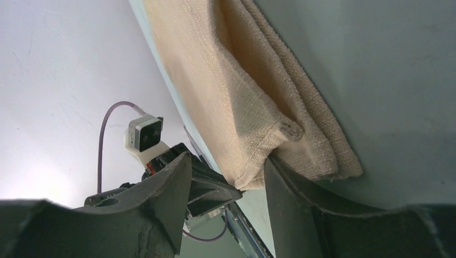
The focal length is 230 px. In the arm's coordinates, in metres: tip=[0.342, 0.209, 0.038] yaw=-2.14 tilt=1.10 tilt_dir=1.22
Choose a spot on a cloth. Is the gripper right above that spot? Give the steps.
Cloth: at (260, 113)
Going straight down, the gripper lands at: (258, 140)
Offset right in the picture ≈ 0.006 m
Offset up in the picture ≈ 0.049 m
Picture right, in the arm's axes = (cos(yaw), sin(yaw)) = (cos(-2.14), sin(-2.14)) = (-0.539, -0.842)
Picture up, in the arm's axes = (-sin(yaw), cos(yaw)) = (0.842, -0.539)
Move = offset right * picture right + offset up * picture up = 0.006 * (-0.539, -0.842) + 0.049 * (0.842, -0.539) = (0.038, -0.031) m
Goal = tip + move = (0.342, 0.209) + (0.038, -0.031) = (0.380, 0.178) m
Length of the move = sqrt(0.038^2 + (-0.031)^2) = 0.049 m
Lined up (within 0.02 m)? 0.049 >= 0.02, so no
